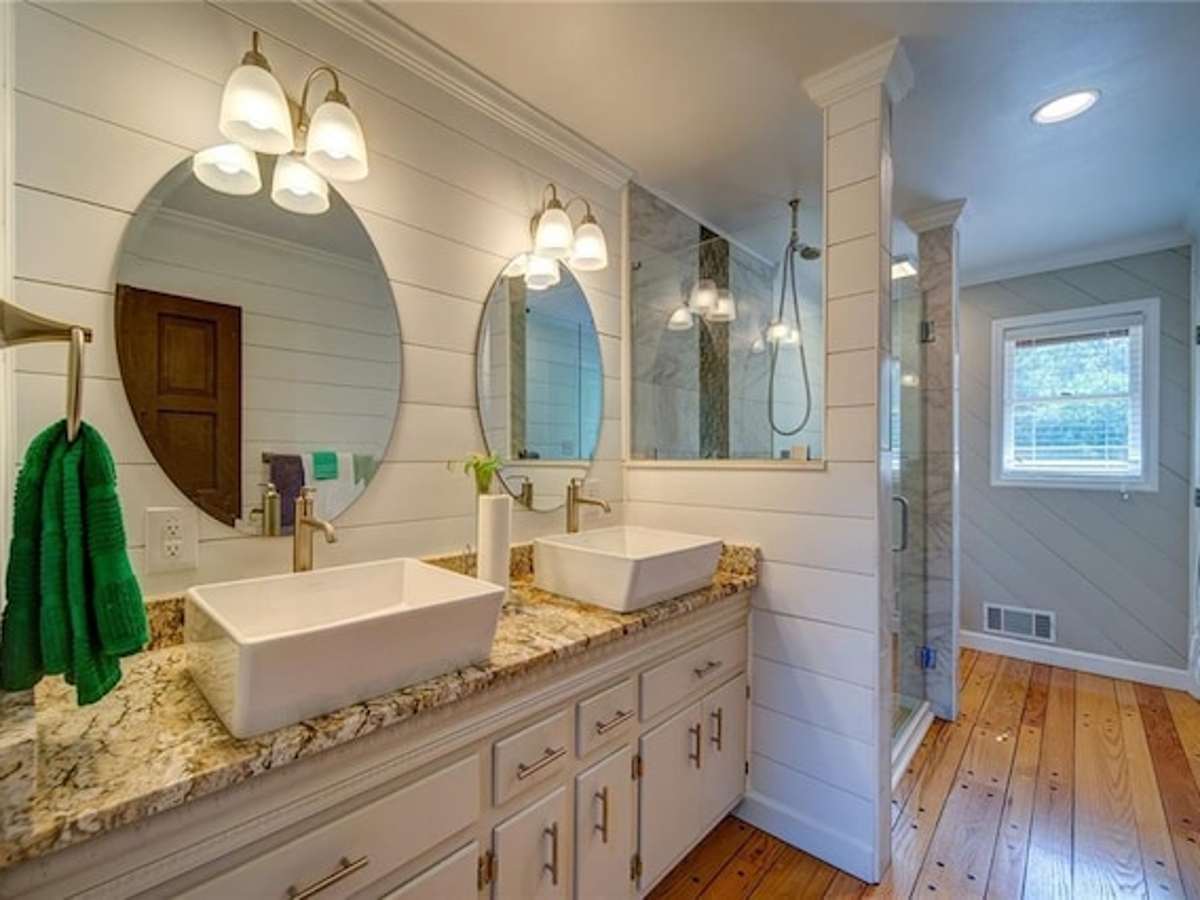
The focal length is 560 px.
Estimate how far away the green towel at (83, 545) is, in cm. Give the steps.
Edges: (101, 434), (78, 703)
Actual span ≈ 36.6 cm
Span in pixels = √((101 − 78)² + (703 − 434)²) = 270 px
Depth = focal length × actual span / span in pixels = 560 × 36.6 / 270 = 75.9 cm
